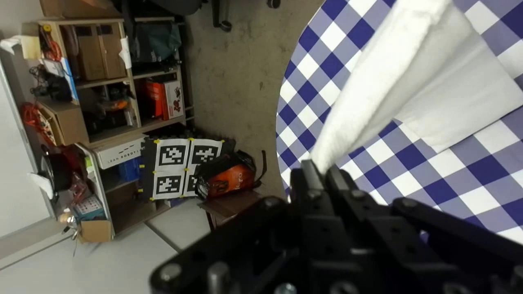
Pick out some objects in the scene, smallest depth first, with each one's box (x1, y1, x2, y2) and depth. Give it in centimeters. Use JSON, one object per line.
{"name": "blue checkered tablecloth", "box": [276, 0, 523, 243], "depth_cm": 52.0}
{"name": "cardboard box", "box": [37, 99, 89, 146], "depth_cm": 162.7}
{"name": "cardboard box", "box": [75, 25, 105, 80], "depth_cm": 176.4}
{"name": "cardboard box", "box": [97, 23, 126, 79], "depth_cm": 178.2}
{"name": "wooden shelf unit", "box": [38, 17, 194, 149], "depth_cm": 186.1}
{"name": "cardboard box", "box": [78, 220, 112, 243], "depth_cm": 189.9}
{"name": "cardboard box", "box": [93, 134, 146, 169], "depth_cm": 194.0}
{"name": "dark green bag", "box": [130, 22, 181, 62], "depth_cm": 194.6}
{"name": "orange black tool bag", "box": [194, 150, 267, 199], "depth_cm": 198.0}
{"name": "red box", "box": [146, 81, 168, 120], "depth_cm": 212.3}
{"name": "cardboard box", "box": [164, 80, 184, 120], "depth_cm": 221.8}
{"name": "wooden shelf unit", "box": [101, 168, 169, 234], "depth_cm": 230.3}

